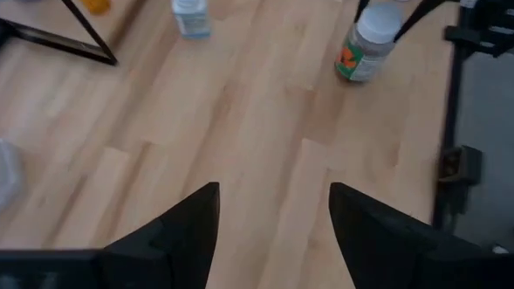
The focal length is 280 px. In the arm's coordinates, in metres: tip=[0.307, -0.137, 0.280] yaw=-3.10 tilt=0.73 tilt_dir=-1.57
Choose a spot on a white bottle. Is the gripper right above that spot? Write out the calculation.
White bottle: at (189, 2)
Where the gripper would land: (253, 242)
Offset right in the image: about -0.095 m
Offset up in the image: about 0.322 m
Image right, in the arm's axes = (cos(yaw), sin(yaw)) = (cos(-3.10), sin(-3.10)) = (-0.999, -0.042)
Image up, in the arm's axes = (-sin(yaw), cos(yaw)) = (0.042, -0.999)
Move = offset right * image right + offset up * image up = -0.095 * (-0.999, -0.042) + 0.322 * (0.042, -0.999) = (0.108, -0.318) m
Target = tip + move = (0.307, -0.137) + (0.108, -0.318) = (0.415, -0.455) m
Length of the move = sqrt(0.108^2 + (-0.318)^2) = 0.336 m
Lined up (within 0.02 m)? 0.336 >= 0.02, so no
